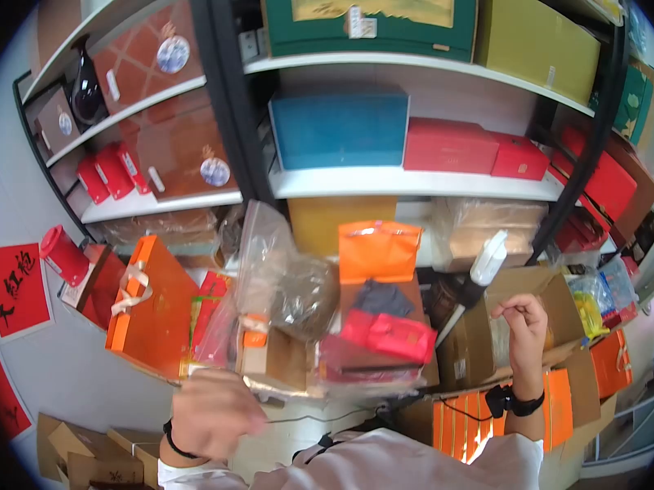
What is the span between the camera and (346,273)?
632mm

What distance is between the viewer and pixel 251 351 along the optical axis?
58.5 centimetres

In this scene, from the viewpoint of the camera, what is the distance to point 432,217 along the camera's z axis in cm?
90.5

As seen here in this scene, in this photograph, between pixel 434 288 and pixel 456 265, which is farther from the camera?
pixel 434 288

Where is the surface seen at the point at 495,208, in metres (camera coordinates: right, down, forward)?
(0.523, -0.113, 0.647)

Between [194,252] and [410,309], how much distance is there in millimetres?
813

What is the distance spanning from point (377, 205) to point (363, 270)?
0.224 m

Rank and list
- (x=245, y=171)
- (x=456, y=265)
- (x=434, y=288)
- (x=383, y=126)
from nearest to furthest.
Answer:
(x=245, y=171)
(x=383, y=126)
(x=456, y=265)
(x=434, y=288)

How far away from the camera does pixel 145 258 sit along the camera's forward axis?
60.4cm

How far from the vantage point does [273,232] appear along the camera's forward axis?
658 millimetres

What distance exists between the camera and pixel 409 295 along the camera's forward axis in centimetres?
60.6

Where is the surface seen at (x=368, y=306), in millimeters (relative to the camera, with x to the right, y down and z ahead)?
(99, 148, 581)

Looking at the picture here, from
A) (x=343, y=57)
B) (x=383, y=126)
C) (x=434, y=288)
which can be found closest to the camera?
(x=343, y=57)

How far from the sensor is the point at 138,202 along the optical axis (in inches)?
29.38

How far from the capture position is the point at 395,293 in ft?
1.992

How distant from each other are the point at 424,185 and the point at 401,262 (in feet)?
0.751

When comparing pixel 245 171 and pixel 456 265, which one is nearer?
pixel 245 171

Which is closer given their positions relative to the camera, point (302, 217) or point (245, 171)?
point (245, 171)

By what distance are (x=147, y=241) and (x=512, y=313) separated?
35.80 inches

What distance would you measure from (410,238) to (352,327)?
0.246 meters

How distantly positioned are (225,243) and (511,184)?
0.980 metres

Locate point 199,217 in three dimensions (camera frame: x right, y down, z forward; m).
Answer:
(-0.438, -0.092, 0.777)

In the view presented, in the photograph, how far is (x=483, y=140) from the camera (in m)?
0.572
